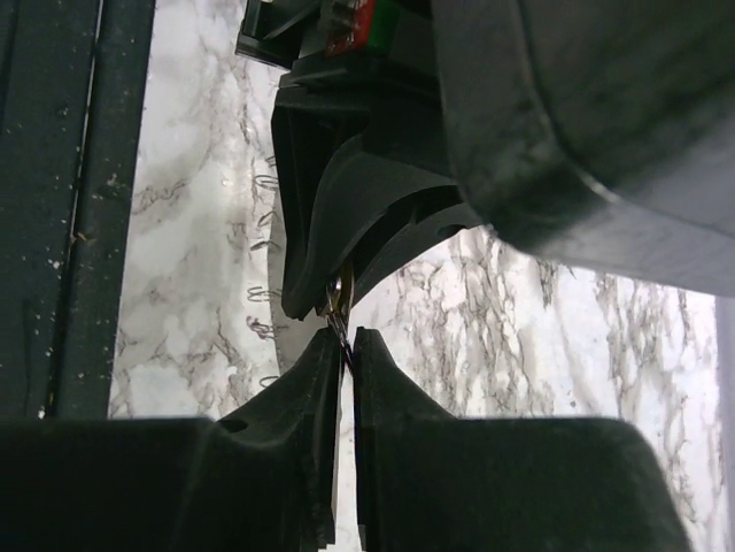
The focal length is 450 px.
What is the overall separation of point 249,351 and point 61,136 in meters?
0.182

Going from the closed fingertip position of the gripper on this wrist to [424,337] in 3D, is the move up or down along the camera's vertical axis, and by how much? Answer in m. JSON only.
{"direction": "down", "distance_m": 0.030}

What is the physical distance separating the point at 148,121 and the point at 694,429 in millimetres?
673

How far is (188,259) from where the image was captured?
304 millimetres

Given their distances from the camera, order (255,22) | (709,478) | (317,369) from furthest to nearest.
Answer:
1. (709,478)
2. (255,22)
3. (317,369)

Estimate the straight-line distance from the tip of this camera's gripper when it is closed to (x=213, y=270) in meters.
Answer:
0.193

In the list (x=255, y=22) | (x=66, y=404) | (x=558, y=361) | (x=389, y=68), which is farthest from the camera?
(x=558, y=361)

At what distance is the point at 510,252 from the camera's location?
0.438 metres

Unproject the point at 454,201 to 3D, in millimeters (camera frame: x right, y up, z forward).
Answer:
(20, 19, 109)

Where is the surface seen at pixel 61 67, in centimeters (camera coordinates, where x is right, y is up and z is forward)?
(-19.7, 13.5, 28.3)

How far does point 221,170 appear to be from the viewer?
319 mm

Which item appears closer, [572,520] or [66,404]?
[572,520]

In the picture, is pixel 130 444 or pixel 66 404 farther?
pixel 66 404

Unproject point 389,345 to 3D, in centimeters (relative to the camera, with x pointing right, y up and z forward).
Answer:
(1.5, -5.4, 36.7)

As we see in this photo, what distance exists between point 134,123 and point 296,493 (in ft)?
1.022

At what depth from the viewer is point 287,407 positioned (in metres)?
0.082

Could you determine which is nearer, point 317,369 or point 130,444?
point 130,444

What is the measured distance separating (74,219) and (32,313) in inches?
2.43

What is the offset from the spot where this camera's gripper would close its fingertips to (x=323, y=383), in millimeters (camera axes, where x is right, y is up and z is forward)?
(-4, -3, -53)

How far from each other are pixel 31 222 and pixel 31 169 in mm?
33

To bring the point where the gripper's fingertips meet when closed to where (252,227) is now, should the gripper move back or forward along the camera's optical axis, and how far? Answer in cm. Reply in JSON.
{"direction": "forward", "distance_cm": 17.7}

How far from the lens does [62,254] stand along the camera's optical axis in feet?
0.900

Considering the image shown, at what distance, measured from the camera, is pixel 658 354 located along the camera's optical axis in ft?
1.749

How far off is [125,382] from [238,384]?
7.0cm

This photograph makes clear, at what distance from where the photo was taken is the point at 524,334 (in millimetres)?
437

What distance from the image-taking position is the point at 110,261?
0.287 m

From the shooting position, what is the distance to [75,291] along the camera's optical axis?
0.907 feet
